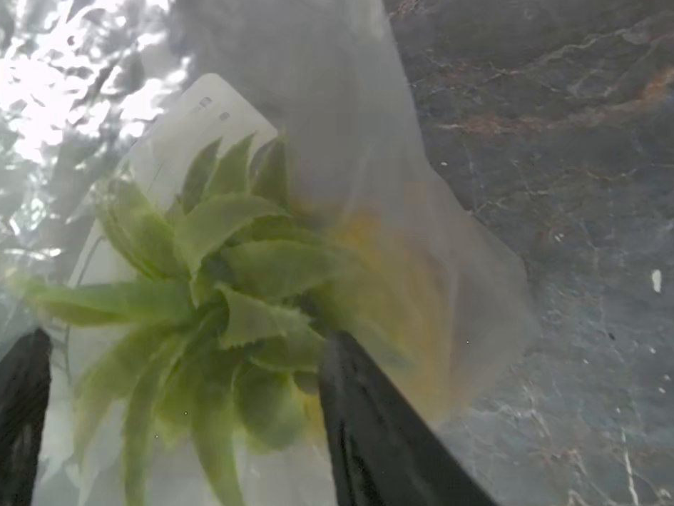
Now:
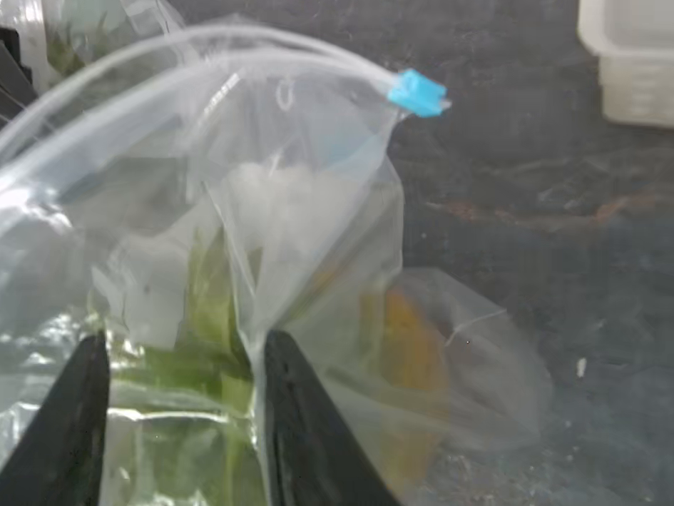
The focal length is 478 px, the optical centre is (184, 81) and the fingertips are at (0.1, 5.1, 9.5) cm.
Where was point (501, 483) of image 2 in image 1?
[585, 434]
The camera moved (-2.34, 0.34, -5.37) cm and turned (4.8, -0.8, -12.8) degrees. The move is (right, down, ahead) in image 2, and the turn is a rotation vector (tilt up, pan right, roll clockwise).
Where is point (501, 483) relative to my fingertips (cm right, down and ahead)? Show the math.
Same point in image 1: (585, 434)
Lens distortion: small
Corrected for the turn = (585, 434) rotated by (-4.8, 0.8, 12.8) degrees = (527, 596)
Parallax in y = 596 − 483 = 113 px
Pixels from centre = 596 − 81 = 515 px
Depth = (focal length × move down − pixels from centre × move ahead) / parallax = (478 × 0.34 − 515 × (-5.37)) / 113 = (162.52 − (-2765.55)) / 113 = 2928.07 / 113 = 25.9 cm
Right of the camera ≈ 17.3 cm
Down from the camera ≈ 20.3 cm
From the fingertips = (right, down, depth) − fingertips = (17.3, 20.3, 25.9) − (0.1, 5.1, 9.5) = (17.2, 15.2, 16.4) cm
Is that point where the fingertips would close? no
